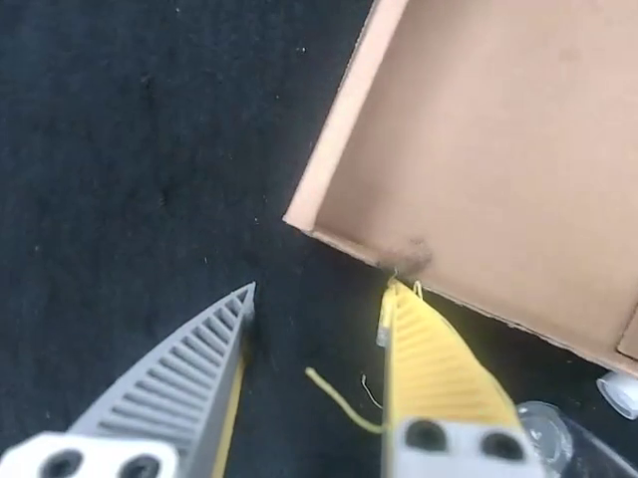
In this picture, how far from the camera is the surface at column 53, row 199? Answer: 0.172 meters
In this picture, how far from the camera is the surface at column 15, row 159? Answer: 0.171 meters
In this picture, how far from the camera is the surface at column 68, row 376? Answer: 0.175 meters
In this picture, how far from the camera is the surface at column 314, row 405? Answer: 0.181 meters
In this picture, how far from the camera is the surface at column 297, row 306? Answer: 0.179 meters
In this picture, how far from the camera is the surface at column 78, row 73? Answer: 0.171 meters
